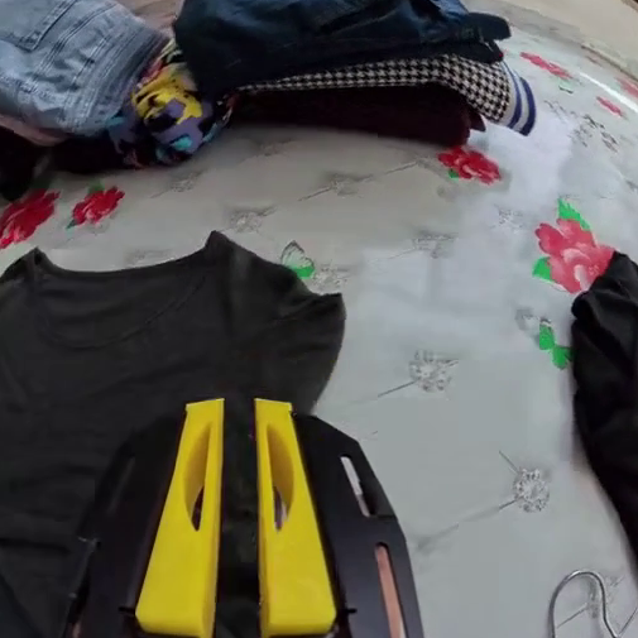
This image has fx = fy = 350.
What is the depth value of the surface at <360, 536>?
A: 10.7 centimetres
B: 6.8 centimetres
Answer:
B: 6.8 centimetres
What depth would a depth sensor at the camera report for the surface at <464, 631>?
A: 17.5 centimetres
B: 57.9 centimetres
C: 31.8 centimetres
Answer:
A: 17.5 centimetres
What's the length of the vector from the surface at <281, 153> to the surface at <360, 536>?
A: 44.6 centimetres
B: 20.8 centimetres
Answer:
A: 44.6 centimetres
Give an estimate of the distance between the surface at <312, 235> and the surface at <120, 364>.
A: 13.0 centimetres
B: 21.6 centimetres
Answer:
B: 21.6 centimetres
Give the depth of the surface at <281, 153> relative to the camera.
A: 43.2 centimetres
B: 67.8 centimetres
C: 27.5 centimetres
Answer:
A: 43.2 centimetres
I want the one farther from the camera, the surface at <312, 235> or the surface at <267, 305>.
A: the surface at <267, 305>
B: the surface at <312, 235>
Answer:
B: the surface at <312, 235>
